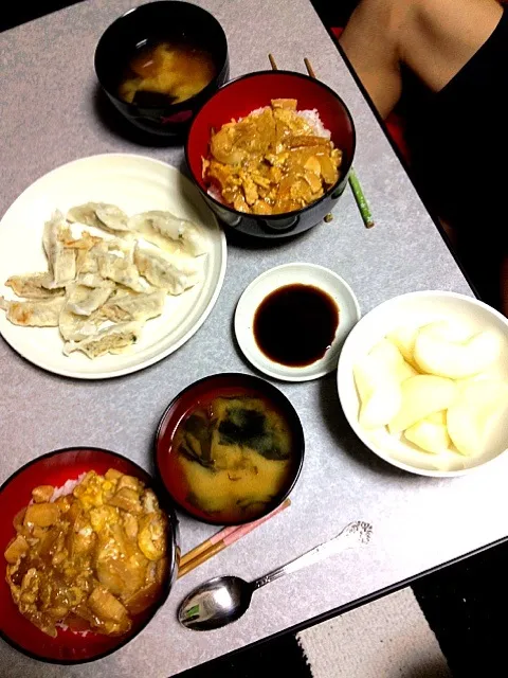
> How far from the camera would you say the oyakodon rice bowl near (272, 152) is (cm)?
Seen from the camera, the oyakodon rice bowl near (272, 152) lies at a depth of 82.2 centimeters.
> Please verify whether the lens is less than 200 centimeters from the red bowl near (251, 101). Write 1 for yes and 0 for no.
1
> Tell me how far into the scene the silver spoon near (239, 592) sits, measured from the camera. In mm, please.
Relative to the camera, the silver spoon near (239, 592) sits at a depth of 734 millimeters.
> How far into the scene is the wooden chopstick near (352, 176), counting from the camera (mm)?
The wooden chopstick near (352, 176) is at a depth of 853 millimeters.
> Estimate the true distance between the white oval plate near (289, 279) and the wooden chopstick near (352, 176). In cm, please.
In the real scene, the white oval plate near (289, 279) and the wooden chopstick near (352, 176) are separated by 11.3 centimeters, point to point.
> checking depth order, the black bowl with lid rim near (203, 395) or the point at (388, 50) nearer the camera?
Of the black bowl with lid rim near (203, 395) and the point at (388, 50), the one in front from the camera's view is the black bowl with lid rim near (203, 395).
